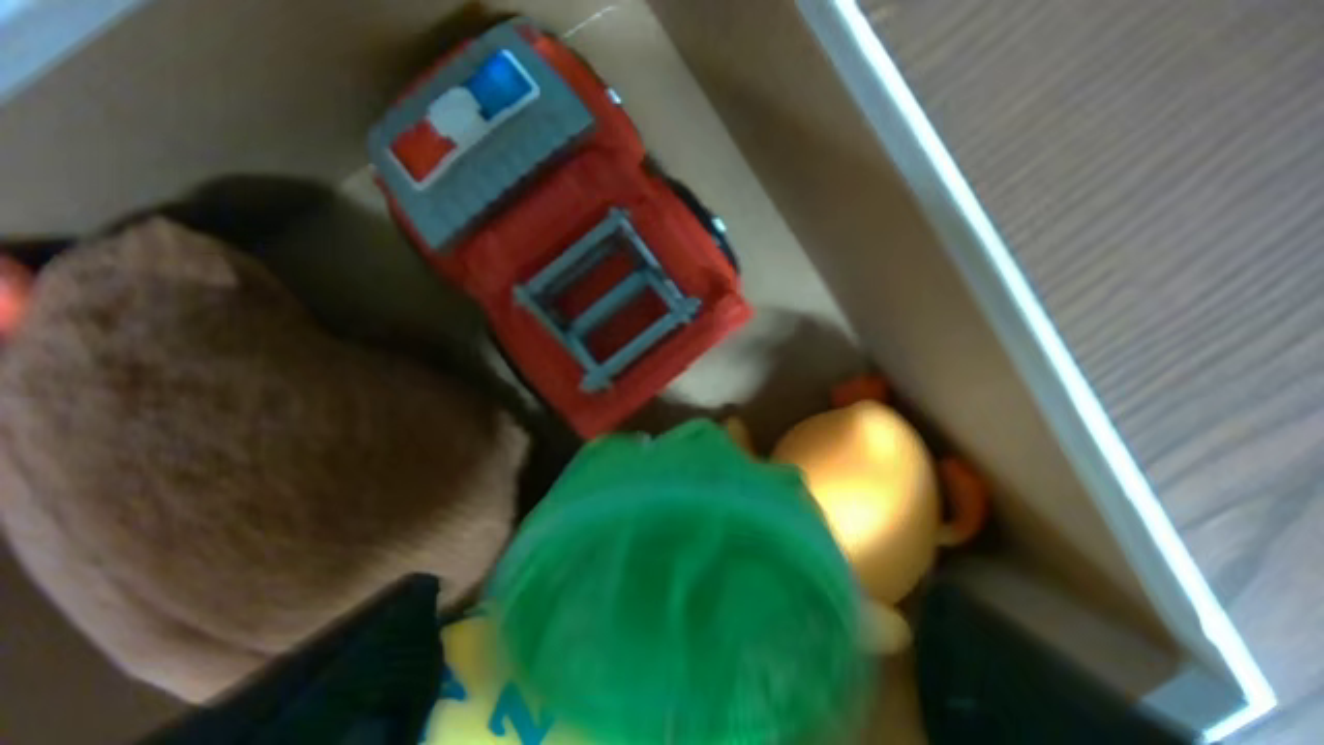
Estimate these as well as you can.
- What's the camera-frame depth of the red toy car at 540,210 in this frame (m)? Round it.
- Close to 0.13 m.
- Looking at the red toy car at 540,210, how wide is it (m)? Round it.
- Looks like 0.05 m.
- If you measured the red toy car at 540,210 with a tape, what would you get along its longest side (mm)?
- My estimate is 77 mm.
